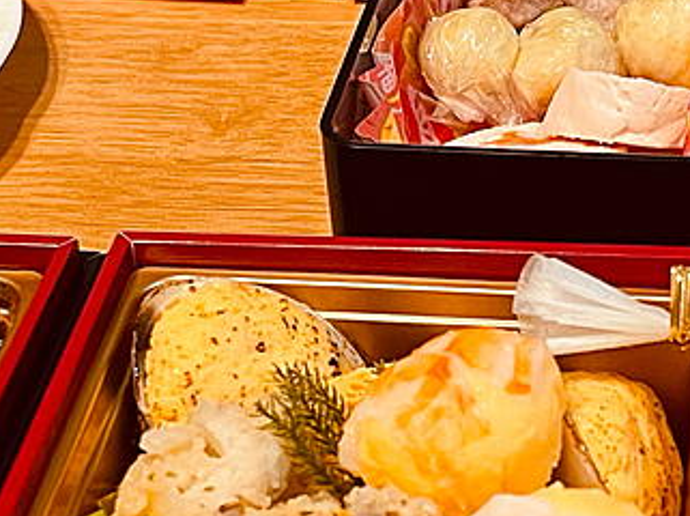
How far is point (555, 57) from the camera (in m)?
0.443
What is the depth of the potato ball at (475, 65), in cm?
44.2
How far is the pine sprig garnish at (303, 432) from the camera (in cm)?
33.7
